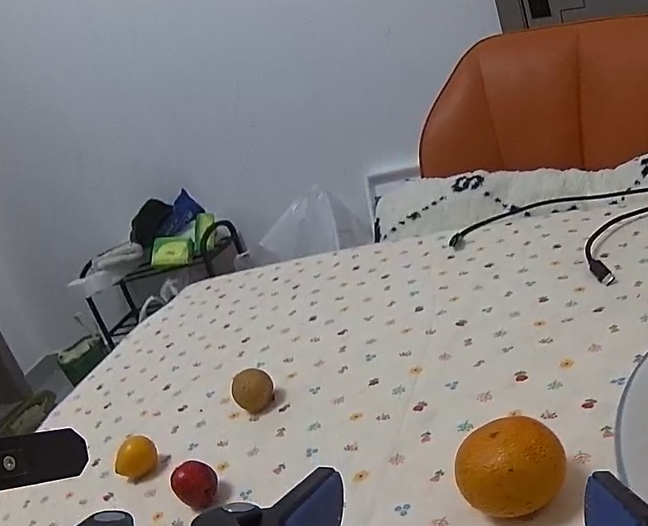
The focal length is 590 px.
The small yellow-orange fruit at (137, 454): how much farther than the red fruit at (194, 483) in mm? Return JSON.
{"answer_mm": 47}
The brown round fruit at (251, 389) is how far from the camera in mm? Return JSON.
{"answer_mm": 355}
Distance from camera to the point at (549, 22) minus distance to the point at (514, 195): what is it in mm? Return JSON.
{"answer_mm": 681}
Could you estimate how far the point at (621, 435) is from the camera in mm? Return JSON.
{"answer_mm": 181}
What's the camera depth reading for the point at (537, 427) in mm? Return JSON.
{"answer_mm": 210}
